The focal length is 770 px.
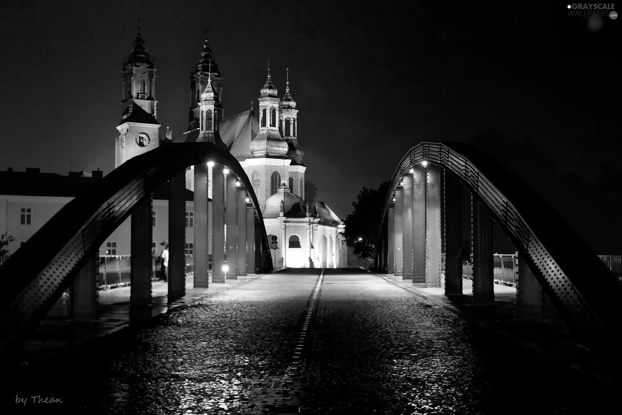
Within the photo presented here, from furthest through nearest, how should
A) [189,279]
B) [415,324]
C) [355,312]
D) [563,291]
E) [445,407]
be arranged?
[189,279] → [355,312] → [415,324] → [563,291] → [445,407]

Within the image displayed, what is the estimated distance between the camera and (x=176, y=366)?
8.46m

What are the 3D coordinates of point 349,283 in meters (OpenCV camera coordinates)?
(1.42, 2.82, 28.84)

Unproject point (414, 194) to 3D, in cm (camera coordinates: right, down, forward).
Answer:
(344, -43, 2564)

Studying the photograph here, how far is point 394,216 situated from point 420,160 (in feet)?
45.1

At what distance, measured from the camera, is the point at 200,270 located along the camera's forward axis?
74.2 feet

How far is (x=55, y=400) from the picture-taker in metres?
6.56

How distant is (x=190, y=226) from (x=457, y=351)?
61727mm

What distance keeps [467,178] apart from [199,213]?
940cm

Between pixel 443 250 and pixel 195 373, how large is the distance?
1324 cm

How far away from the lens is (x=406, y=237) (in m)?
28.8

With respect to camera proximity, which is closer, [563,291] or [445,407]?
[445,407]

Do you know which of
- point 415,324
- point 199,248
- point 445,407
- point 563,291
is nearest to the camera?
point 445,407

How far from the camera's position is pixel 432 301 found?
59.0 feet

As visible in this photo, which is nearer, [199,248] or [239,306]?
[239,306]

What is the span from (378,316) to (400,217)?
59.8 ft

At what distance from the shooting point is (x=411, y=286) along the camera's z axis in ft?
82.1

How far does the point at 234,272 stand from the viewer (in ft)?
97.3

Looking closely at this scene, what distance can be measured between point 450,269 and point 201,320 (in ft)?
27.3

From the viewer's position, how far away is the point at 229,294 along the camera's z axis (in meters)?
20.8

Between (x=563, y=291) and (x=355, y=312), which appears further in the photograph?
(x=355, y=312)

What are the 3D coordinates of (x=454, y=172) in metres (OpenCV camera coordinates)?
(3.20, -0.78, 17.34)

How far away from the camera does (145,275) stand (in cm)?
1670
